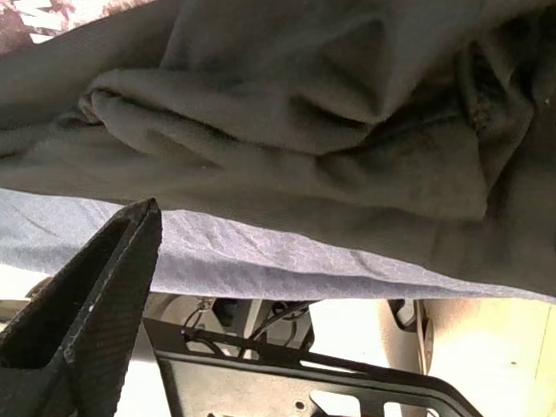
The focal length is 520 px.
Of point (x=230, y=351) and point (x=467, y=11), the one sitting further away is point (x=230, y=351).
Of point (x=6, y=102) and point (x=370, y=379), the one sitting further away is point (x=370, y=379).
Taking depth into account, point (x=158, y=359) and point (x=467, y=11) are 0.330 m apart.
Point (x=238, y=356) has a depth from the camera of 0.356 m.
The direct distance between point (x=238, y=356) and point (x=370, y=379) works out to 0.097 m.
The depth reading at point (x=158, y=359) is 0.380 m.
